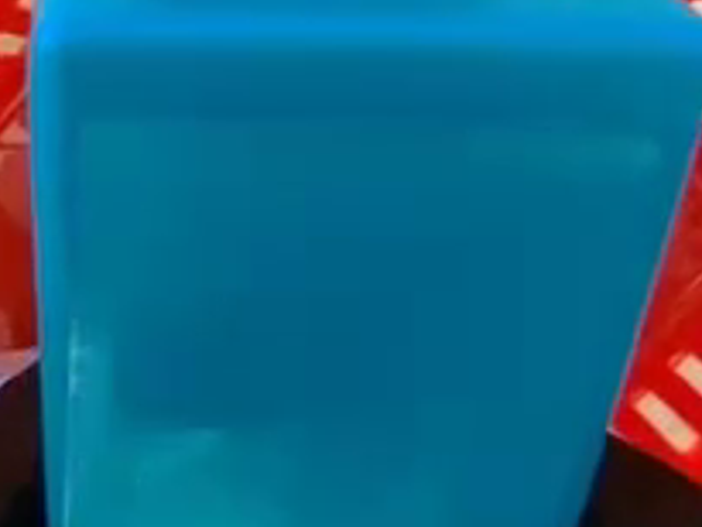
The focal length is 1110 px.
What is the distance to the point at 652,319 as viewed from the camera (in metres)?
0.16

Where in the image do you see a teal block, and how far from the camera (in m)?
(330,350), 0.066 m

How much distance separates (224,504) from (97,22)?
3.2 cm

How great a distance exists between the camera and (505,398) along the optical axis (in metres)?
0.07

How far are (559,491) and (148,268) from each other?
3.3cm

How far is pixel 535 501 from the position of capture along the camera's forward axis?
76 millimetres

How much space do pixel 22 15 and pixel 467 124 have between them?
82mm

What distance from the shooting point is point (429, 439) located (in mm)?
71

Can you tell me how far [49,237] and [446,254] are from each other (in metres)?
0.02

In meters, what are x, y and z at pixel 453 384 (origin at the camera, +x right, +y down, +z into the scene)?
(0.006, 0.007, 0.069)

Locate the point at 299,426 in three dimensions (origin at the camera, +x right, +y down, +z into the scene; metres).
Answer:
(-0.003, 0.010, 0.068)

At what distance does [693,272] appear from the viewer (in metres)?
0.16

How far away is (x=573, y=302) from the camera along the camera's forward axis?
0.07 metres

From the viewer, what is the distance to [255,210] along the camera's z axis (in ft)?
0.20

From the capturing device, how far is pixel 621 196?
0.211 ft
